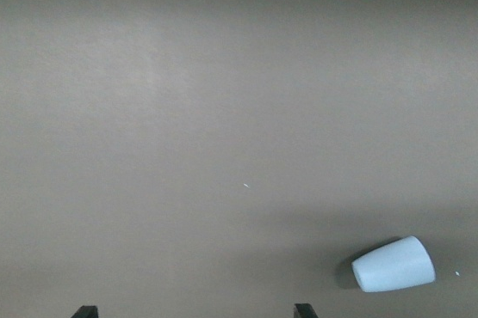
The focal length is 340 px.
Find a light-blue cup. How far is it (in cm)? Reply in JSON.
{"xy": [400, 265], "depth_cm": 52.9}
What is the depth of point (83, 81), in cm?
53.0
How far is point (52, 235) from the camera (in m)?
0.582
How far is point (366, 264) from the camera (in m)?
0.548
